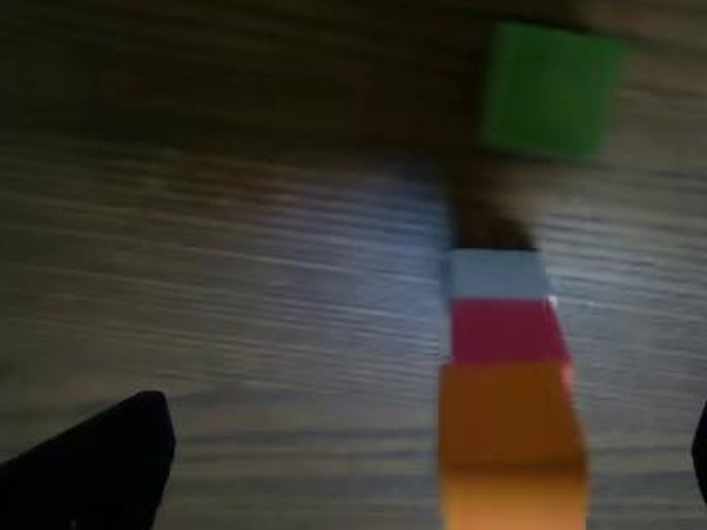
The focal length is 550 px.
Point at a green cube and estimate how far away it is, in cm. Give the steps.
Pixel: (556, 67)
Endpoints: (487, 82), (609, 102)
Apparent span = sqrt((609 - 487)^2 + (102 - 82)^2) = 124 px
True span ≈ 2.7 cm
Depth = focal length * true span / apparent span = 550 * 2.7 / 124 = 12.0 cm
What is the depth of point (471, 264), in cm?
15.3
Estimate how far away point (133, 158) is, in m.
0.15
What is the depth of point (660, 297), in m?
0.17
